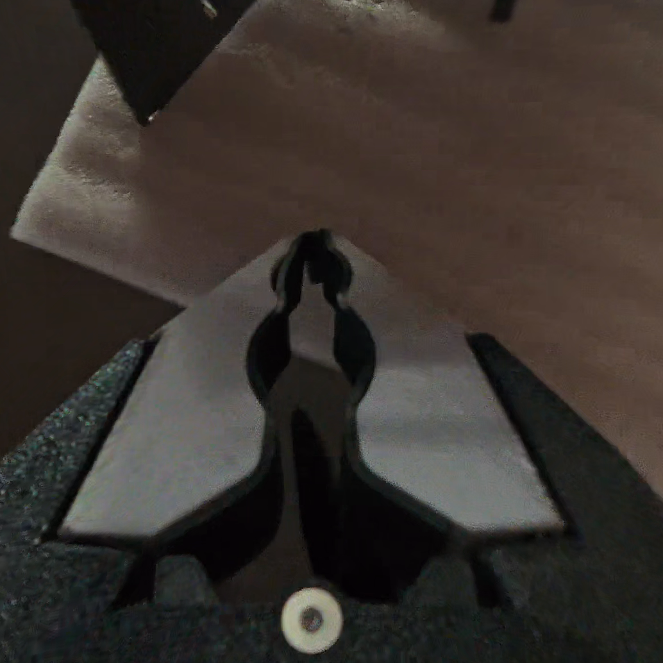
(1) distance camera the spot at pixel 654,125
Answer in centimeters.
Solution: ~18.7 cm.
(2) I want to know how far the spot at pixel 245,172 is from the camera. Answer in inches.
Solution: ~6.8 in.
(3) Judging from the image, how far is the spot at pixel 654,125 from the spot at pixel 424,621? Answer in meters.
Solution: ~0.202 m.
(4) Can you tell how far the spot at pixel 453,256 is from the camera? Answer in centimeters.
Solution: ~17.9 cm.
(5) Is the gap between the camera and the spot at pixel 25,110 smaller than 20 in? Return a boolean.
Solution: True
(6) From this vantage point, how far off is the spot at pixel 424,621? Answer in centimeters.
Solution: ~5.4 cm.
